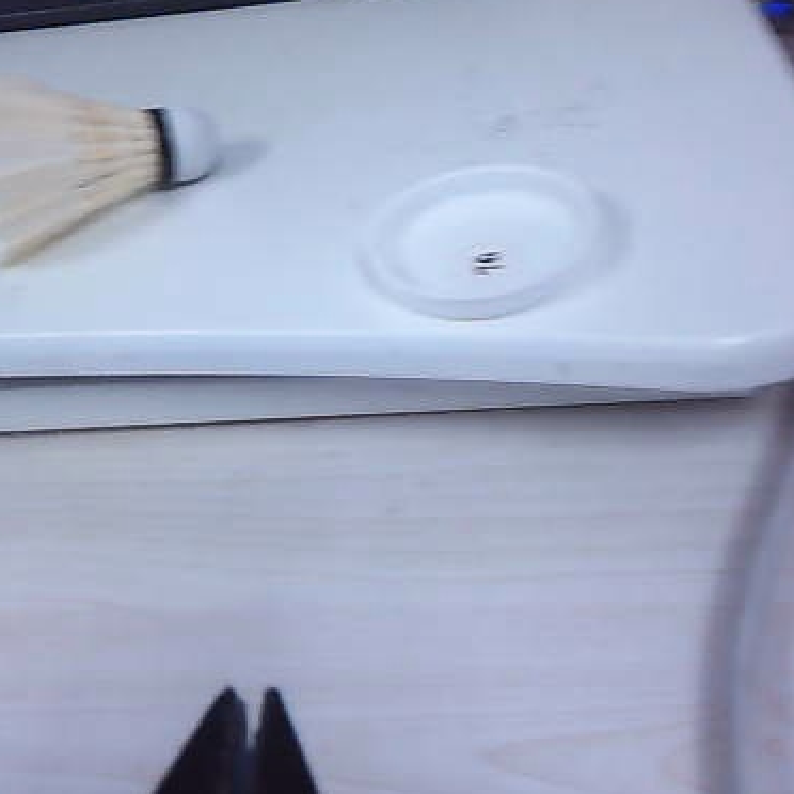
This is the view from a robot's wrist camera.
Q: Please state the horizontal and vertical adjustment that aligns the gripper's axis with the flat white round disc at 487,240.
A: Right 1.8 in, down 1.9 in.
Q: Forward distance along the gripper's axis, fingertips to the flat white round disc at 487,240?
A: 7.8 in.
